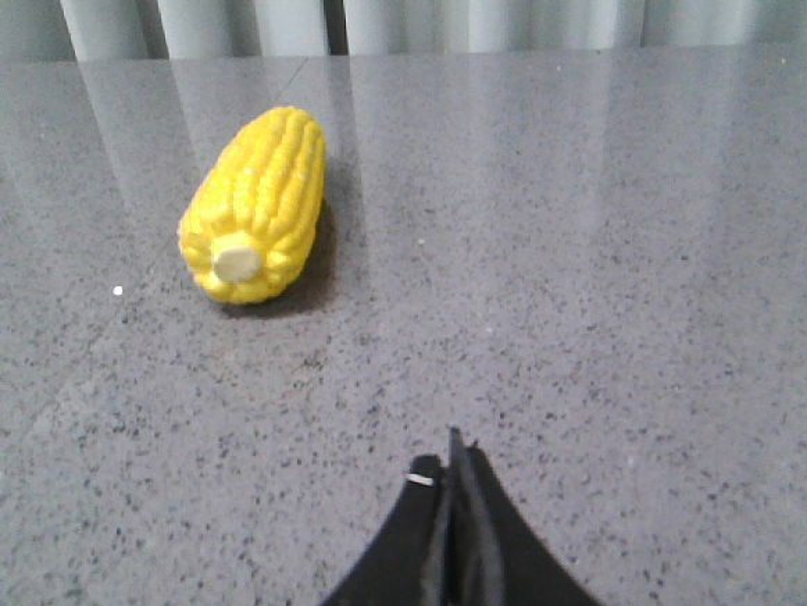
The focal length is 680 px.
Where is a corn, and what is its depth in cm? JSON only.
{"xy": [247, 221], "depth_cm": 24.8}
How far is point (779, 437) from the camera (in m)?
0.205
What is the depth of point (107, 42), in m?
0.658
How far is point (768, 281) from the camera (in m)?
0.281
